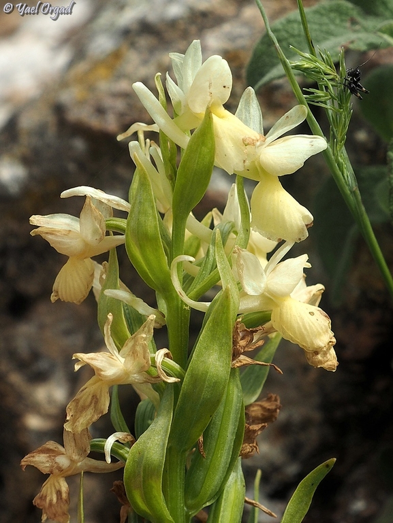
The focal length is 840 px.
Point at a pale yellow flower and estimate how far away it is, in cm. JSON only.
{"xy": [288, 302], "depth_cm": 11.6}
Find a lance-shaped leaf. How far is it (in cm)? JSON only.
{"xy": [204, 375], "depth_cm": 11.1}
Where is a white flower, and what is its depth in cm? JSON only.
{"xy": [197, 103], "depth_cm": 11.4}
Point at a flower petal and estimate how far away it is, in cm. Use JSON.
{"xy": [98, 195], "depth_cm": 11.9}
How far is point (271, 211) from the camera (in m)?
0.114
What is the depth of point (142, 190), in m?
0.114
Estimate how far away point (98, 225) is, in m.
0.117
